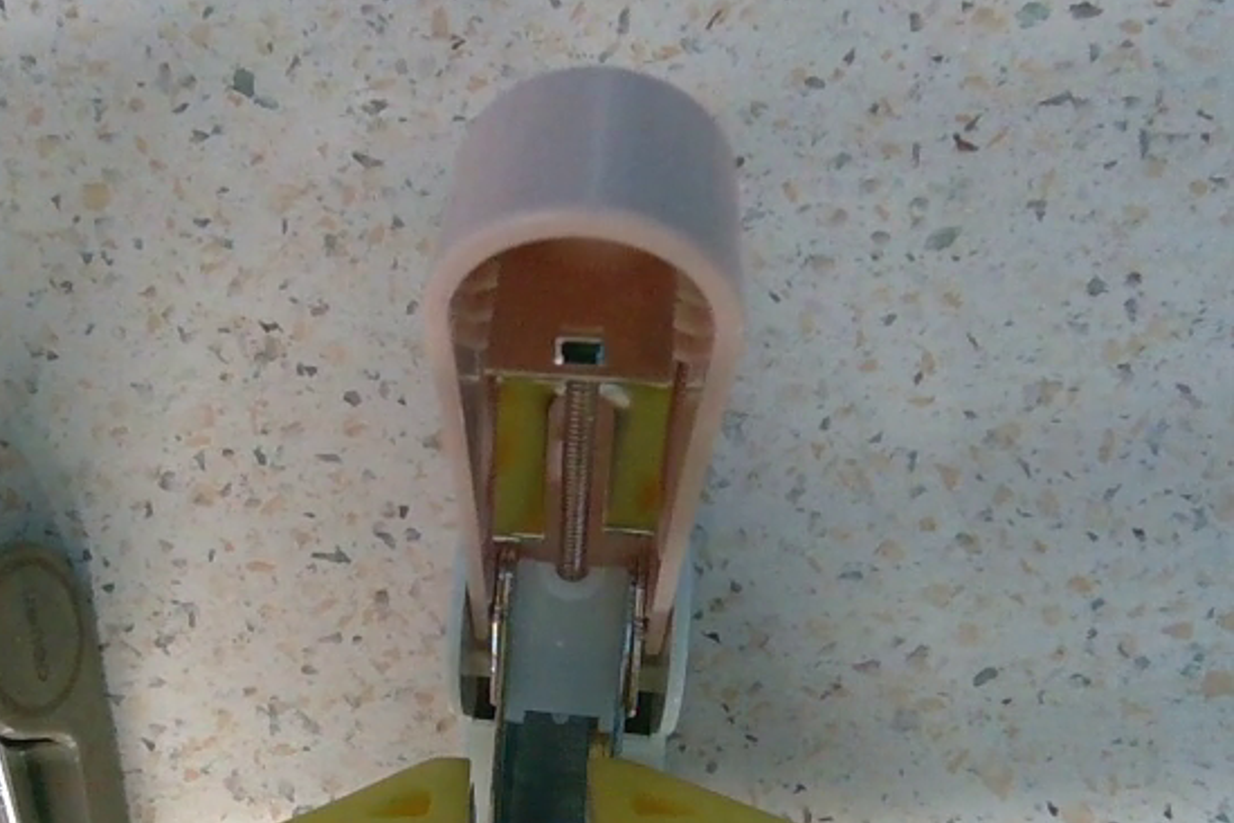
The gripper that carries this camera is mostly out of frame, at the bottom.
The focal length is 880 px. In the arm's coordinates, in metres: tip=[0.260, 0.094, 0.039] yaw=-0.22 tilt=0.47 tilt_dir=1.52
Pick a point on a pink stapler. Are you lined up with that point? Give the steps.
Pink stapler: pixel (578, 225)
Where the gripper would land: (533, 796)
Error right in the picture ~ 0.007 m
Error up in the picture ~ 0.050 m
Picture right, in the arm's axes = (cos(yaw), sin(yaw)) = (cos(-0.22), sin(-0.22)) = (0.976, -0.218)
Picture up, in the arm's axes = (-sin(yaw), cos(yaw)) = (0.218, 0.976)
Move = error right * picture right + error up * picture up = 0.007 * (0.976, -0.218) + 0.050 * (0.218, 0.976) = (0.018, 0.047) m
New position = tip + move = (0.260, 0.094) + (0.018, 0.047) = (0.278, 0.141) m
Length of the move = sqrt(0.018**2 + 0.047**2) = 0.050 m
Lined up (within 0.02 m)? 0.050 >= 0.02, so no
